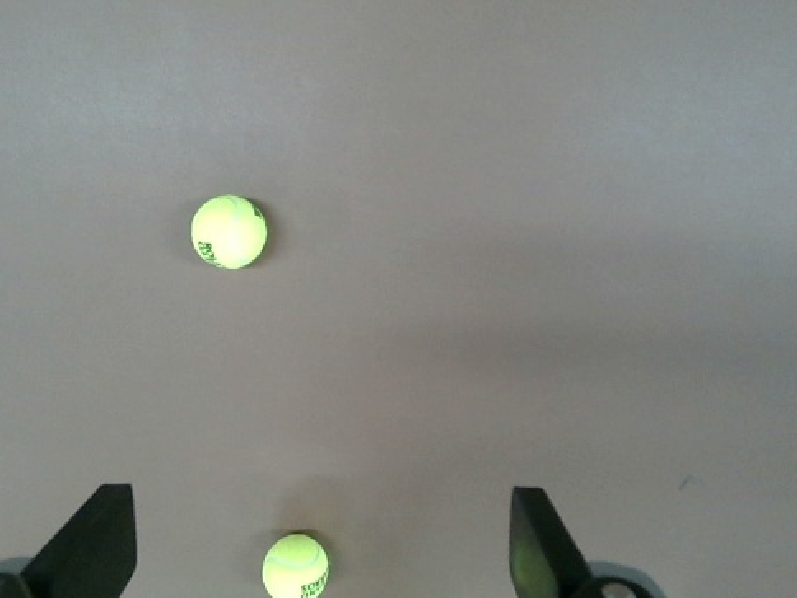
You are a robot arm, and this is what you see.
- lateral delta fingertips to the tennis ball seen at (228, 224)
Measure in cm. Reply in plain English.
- 11.0 centimeters to the left or so.
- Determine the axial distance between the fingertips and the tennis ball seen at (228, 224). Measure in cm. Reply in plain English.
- Looks like 41.2 centimeters.
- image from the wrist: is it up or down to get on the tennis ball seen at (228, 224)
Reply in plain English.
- Looks like up.
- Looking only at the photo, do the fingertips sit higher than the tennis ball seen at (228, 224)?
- No.
